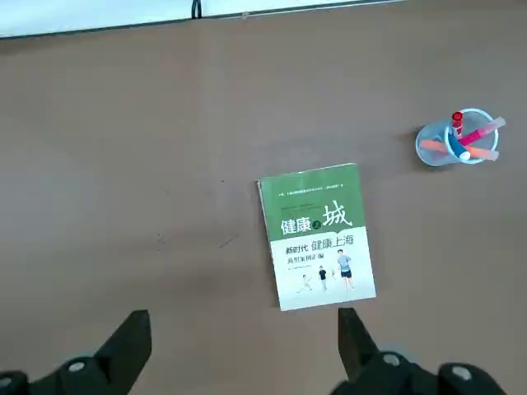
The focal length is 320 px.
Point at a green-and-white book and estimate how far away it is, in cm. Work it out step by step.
Location: (319, 235)
Endpoints: (307, 170), (328, 304)
Size in the image = √((328 − 307)² + (304 − 170)²) = 136 px
True size ≈ 24.2 cm
Depth = focal length × true size ÷ size in the image = 320 × 24.2 ÷ 136 = 56.9 cm
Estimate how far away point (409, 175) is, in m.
0.611
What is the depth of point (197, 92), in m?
0.596
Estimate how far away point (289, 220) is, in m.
0.561
